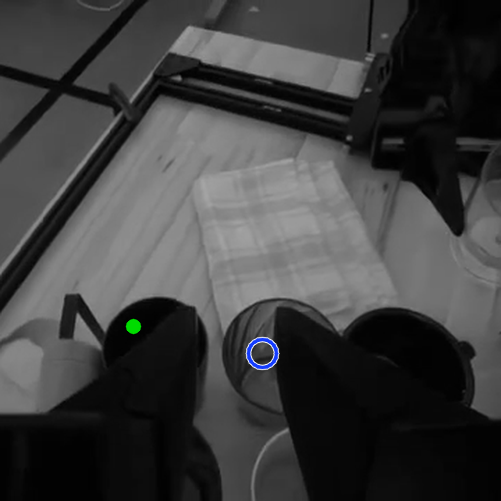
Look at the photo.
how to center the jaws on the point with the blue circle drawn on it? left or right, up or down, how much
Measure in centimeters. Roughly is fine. right 5; down 18
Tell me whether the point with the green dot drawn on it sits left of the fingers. yes
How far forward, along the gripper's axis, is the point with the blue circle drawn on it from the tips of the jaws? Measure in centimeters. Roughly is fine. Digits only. 28
